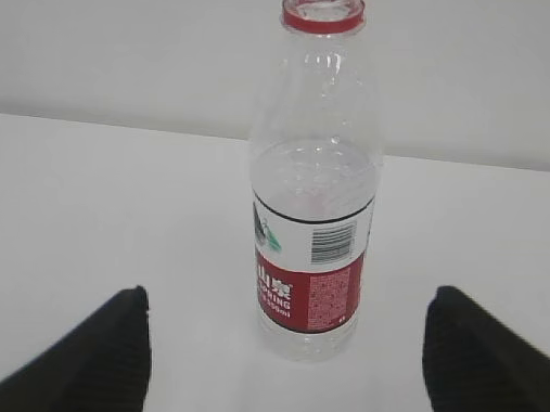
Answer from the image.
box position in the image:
can't see any box
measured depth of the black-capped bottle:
black-capped bottle not found
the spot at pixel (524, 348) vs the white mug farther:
not visible
